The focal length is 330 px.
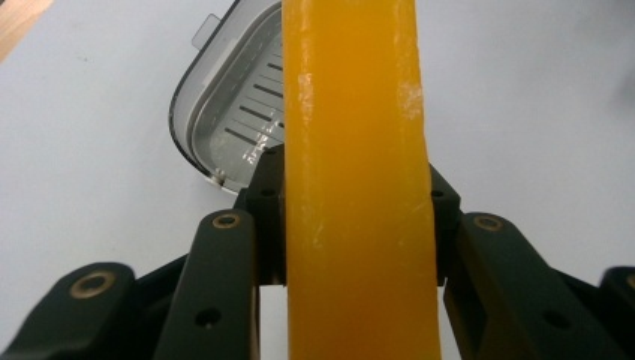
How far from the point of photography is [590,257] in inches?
7.85

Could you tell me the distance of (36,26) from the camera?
9.78 inches

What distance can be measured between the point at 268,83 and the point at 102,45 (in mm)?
148

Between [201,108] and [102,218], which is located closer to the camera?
[201,108]

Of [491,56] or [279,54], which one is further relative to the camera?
[491,56]

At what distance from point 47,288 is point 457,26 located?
330 mm

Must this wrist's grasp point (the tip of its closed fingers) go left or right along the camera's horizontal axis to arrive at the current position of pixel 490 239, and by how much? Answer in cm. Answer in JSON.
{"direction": "right", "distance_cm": 3.3}

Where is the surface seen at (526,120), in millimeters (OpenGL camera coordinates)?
(140, 40, -217)

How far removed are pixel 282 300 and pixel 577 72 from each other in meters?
0.251

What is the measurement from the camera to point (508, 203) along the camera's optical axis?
0.206 m

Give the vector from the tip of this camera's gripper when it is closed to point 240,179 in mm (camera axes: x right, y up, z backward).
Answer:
(-45, -4, -64)

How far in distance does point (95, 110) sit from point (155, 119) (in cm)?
4.6

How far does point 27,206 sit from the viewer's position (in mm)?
219

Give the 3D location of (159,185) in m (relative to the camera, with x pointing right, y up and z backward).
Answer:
(-0.107, -0.003, -0.219)

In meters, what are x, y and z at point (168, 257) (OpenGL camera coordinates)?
(-0.096, -0.050, -0.209)

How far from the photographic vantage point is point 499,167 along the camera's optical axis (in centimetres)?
21.1

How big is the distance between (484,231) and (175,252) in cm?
19.2

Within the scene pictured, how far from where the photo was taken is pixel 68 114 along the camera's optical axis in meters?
0.232

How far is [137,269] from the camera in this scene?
209 mm

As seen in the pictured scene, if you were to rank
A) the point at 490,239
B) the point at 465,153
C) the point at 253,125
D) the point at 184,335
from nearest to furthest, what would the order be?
the point at 184,335
the point at 490,239
the point at 253,125
the point at 465,153

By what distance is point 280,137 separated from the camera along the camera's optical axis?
0.584 ft

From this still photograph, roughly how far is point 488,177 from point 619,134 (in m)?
0.093

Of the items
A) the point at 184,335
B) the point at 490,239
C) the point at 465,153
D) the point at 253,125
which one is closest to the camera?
the point at 184,335

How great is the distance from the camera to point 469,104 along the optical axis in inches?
8.68

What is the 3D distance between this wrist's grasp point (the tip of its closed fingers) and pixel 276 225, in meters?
0.034

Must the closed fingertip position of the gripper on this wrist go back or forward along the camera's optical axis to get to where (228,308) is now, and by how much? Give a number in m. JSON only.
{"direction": "back", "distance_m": 0.055}

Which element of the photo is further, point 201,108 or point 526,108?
point 526,108
